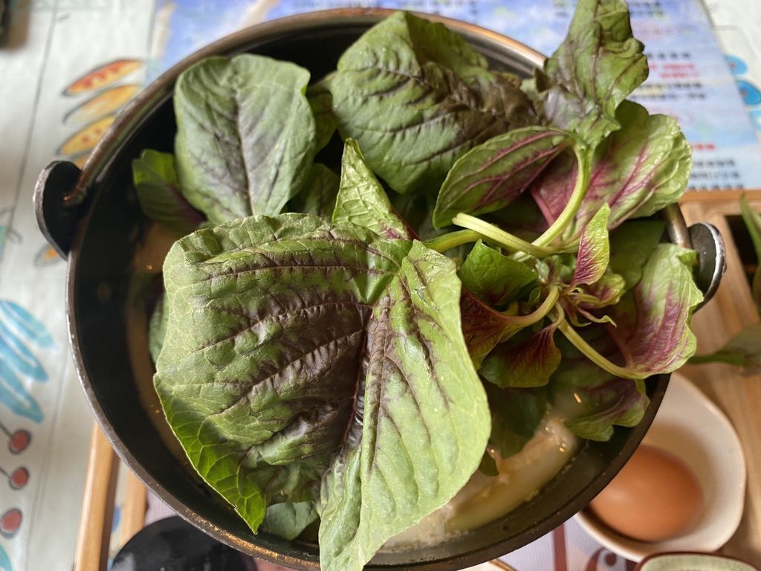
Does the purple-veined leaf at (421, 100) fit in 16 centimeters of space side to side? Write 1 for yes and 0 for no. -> 1
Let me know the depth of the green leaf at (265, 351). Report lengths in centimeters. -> Maybe 24.8 centimeters.
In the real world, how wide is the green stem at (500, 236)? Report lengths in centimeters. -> About 0.5 centimeters.
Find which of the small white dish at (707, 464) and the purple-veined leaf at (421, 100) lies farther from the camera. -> My answer is the small white dish.
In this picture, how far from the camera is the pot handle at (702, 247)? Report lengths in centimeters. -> The pot handle at (702, 247) sits about 30.6 centimeters away.
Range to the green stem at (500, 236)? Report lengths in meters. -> Approximately 0.288 meters.
